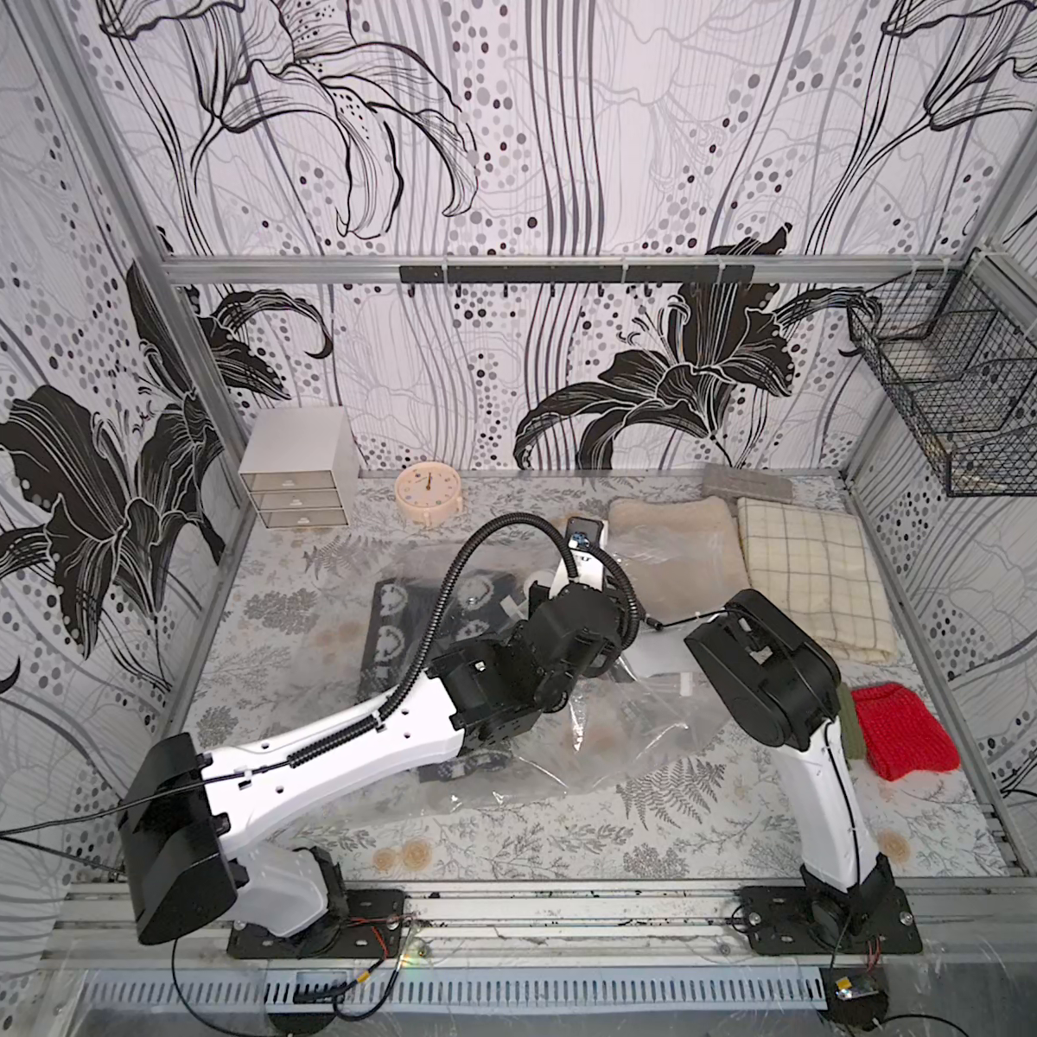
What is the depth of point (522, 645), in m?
0.539
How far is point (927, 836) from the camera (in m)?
0.811
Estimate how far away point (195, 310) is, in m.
0.997
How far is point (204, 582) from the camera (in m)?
1.117
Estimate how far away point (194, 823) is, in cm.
40.1
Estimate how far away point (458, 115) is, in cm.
79.9
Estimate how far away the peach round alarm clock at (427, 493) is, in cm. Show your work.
Opposite edges: (393, 493), (461, 493)
Real span ≈ 12.4 cm
Span in pixels = 461 - 393 = 68 px
Focal length ≈ 630 px
Depth = focal length · real span / span in pixels = 630 · 12.4 / 68 = 114.9 cm
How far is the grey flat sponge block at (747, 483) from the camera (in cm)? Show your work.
Opposite edges: (702, 479), (792, 487)
Real span ≈ 16.9 cm
Span in pixels = √((792 - 702)² + (487 - 479)²) = 90 px
Depth = focal length · real span / span in pixels = 630 · 16.9 / 90 = 118.3 cm
